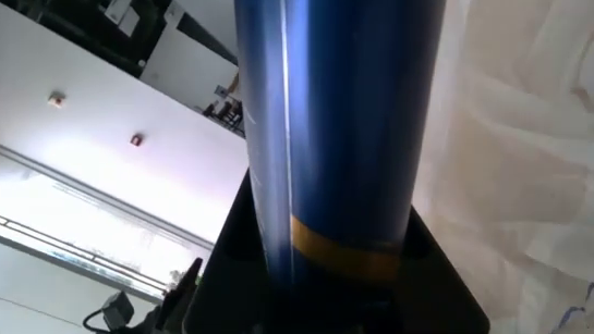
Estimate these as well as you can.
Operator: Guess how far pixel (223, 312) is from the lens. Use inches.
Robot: 2.7 inches
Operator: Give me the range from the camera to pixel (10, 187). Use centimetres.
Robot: 273.0 centimetres
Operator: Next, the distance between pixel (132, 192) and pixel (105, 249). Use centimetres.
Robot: 55.6 centimetres
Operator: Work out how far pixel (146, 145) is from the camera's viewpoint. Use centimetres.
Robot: 276.6 centimetres
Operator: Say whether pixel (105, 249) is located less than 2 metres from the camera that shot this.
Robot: nope
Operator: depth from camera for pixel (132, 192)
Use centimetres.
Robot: 283.1 centimetres
